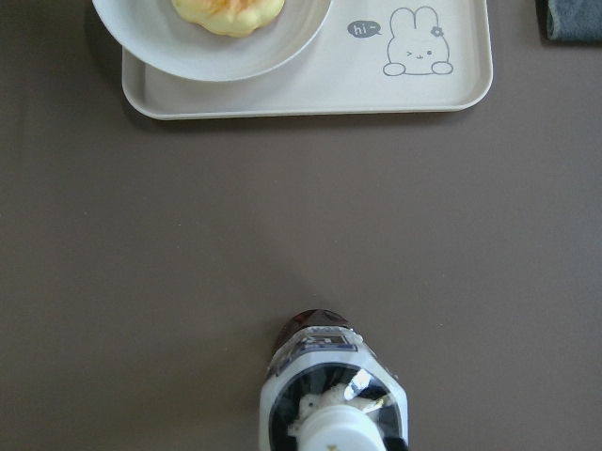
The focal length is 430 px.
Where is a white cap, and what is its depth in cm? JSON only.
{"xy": [337, 427], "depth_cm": 14.5}
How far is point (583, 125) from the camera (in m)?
0.376
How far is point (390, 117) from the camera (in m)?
0.374
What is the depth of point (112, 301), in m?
0.350
